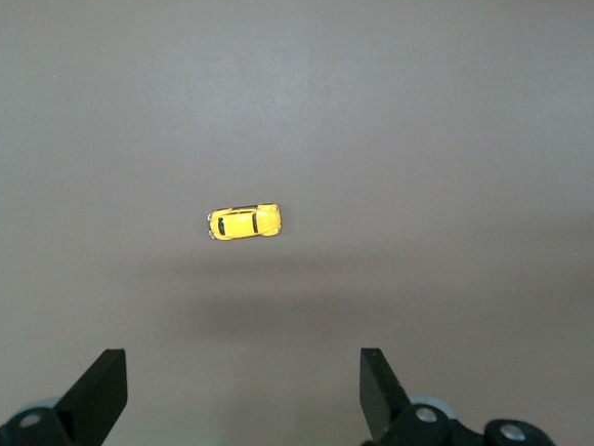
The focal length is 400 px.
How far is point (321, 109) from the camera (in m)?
0.59
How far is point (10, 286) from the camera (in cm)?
62.7
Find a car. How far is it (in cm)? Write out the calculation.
Location: (244, 223)
Endpoints: (209, 225), (281, 218)
Apparent size = sqrt((281 - 209)**2 + (225 - 218)**2) = 72 px
Physical size ~ 10.6 cm
Distance from the camera = focal length * physical size / apparent size = 400 * 10.6 / 72 = 58.9 cm
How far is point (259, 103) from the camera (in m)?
0.59
